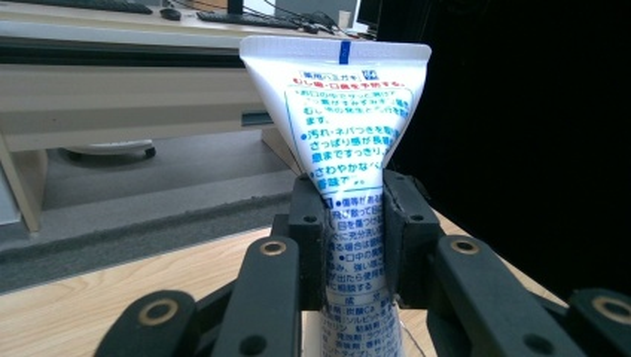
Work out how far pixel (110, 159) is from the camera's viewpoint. 1.60 m
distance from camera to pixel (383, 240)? 0.09 m
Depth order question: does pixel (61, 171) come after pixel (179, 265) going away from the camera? yes
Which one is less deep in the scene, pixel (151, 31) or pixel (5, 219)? pixel (151, 31)
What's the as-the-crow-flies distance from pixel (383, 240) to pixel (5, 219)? 1.47 m
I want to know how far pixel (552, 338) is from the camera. 0.05 m
